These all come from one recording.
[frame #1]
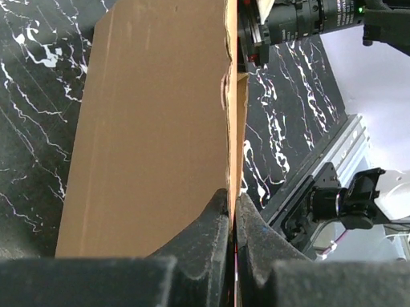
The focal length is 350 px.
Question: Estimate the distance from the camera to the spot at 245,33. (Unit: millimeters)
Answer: 318

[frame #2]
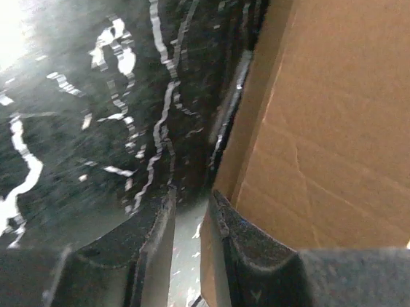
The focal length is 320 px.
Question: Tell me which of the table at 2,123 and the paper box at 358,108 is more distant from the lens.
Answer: paper box

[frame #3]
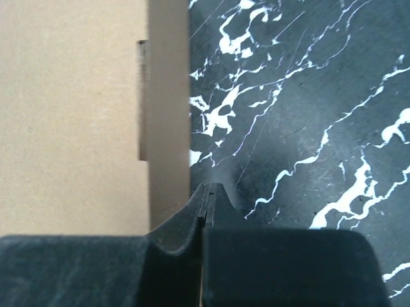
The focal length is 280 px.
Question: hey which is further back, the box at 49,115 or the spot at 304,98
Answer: box at 49,115

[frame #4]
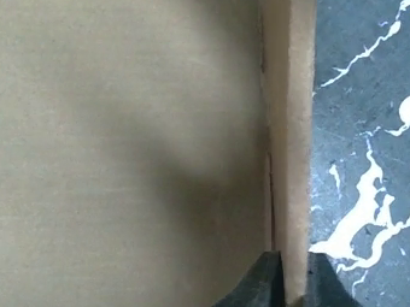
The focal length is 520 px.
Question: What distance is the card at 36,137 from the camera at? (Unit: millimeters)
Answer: 169

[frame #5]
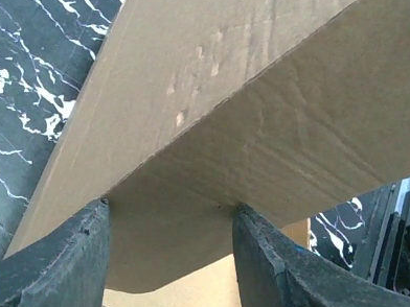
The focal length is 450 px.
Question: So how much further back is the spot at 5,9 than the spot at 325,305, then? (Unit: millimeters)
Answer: 270

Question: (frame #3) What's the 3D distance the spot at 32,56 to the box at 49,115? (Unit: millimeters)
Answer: 47

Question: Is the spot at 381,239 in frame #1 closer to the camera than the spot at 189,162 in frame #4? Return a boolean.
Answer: False

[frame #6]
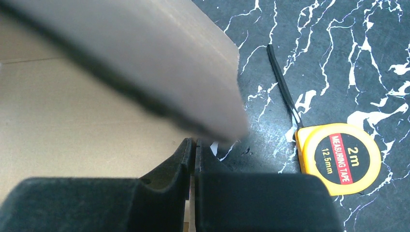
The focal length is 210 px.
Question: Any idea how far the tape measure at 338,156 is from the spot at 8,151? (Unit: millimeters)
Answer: 338

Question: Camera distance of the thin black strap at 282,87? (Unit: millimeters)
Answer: 194

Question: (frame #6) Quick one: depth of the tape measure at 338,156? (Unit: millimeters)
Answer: 163

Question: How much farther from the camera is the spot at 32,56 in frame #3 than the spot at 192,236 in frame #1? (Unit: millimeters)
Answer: 125

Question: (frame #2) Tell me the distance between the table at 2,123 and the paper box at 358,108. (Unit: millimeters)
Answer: 120

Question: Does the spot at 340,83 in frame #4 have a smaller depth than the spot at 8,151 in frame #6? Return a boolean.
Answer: True

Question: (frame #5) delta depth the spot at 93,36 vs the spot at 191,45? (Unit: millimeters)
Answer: 224

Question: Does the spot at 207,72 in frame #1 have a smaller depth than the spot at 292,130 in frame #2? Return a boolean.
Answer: False

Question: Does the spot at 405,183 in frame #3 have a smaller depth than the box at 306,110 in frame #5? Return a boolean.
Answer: False

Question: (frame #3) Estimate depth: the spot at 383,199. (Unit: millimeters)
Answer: 165

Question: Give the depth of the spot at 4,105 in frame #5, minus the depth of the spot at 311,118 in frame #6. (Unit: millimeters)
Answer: 102

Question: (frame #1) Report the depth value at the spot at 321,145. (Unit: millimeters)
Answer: 679

